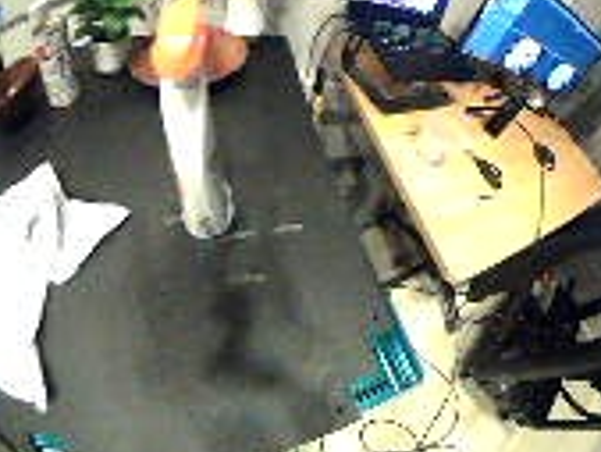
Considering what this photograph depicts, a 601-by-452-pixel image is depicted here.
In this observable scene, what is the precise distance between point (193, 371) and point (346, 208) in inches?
12.46

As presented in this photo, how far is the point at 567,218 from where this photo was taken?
0.532 metres

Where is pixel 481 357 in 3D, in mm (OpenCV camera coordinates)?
(722, 600, 907)

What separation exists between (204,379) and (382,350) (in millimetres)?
230

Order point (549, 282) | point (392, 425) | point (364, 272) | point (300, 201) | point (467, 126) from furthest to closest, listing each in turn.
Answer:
point (549, 282) > point (392, 425) > point (467, 126) > point (300, 201) > point (364, 272)

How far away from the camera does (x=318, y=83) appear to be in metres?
0.593

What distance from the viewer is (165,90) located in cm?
20.8

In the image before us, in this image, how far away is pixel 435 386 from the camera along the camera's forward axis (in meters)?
0.997

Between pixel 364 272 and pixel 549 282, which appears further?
pixel 549 282

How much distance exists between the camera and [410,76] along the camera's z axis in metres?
0.474

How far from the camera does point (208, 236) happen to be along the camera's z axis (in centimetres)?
36.7

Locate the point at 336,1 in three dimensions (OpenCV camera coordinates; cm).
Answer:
(5.4, -65.5, 63.4)

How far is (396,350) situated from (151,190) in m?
0.430

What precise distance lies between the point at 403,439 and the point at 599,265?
1631mm

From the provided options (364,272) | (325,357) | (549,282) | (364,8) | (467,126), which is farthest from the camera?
(549,282)

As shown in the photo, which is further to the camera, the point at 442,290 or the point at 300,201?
the point at 442,290

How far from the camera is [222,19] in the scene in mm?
640

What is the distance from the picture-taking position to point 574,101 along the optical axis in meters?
1.331

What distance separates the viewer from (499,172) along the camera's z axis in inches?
21.97

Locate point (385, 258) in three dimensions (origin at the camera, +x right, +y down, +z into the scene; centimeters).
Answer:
(39.4, 15.7, 122.3)

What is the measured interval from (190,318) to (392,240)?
111.0cm

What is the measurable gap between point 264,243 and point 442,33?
0.805 metres

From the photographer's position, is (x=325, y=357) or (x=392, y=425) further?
(x=392, y=425)
